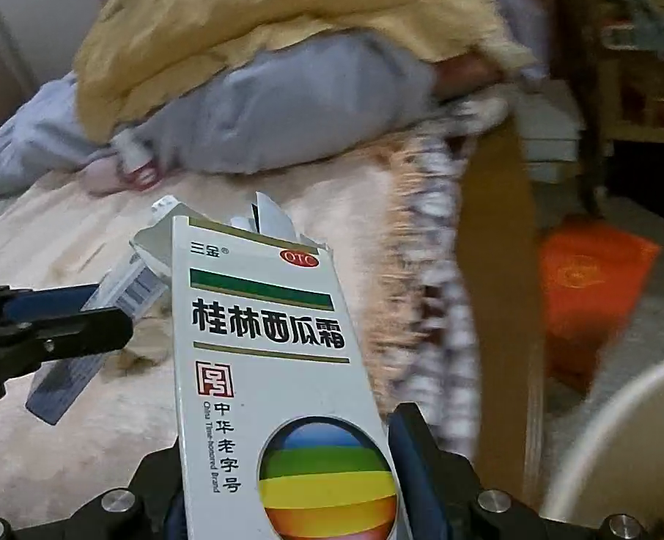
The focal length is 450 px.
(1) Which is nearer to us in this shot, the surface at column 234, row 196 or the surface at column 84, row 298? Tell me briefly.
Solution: Pretty sure it's the surface at column 84, row 298.
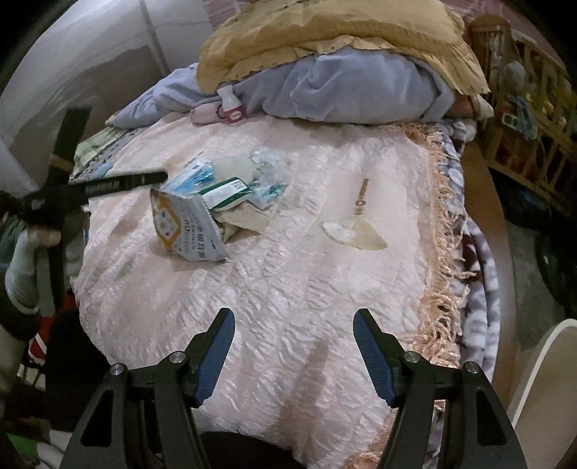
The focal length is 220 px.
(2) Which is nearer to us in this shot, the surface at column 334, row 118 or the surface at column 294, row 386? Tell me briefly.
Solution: Pretty sure it's the surface at column 294, row 386.
